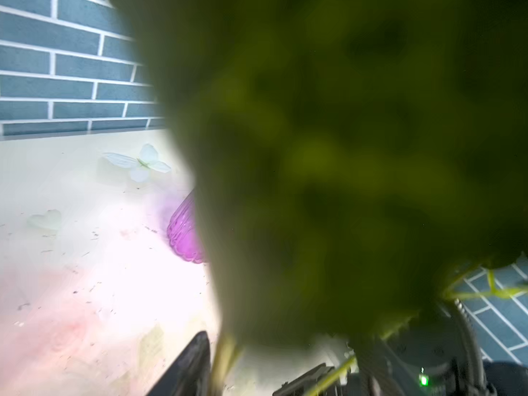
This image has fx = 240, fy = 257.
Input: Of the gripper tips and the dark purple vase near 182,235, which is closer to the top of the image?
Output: the dark purple vase near 182,235
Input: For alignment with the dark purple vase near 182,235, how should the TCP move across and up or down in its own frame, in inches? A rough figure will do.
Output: left by 7, down by 6
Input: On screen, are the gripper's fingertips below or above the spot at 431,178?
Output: below
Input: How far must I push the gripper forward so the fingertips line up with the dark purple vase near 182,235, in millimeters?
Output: 265
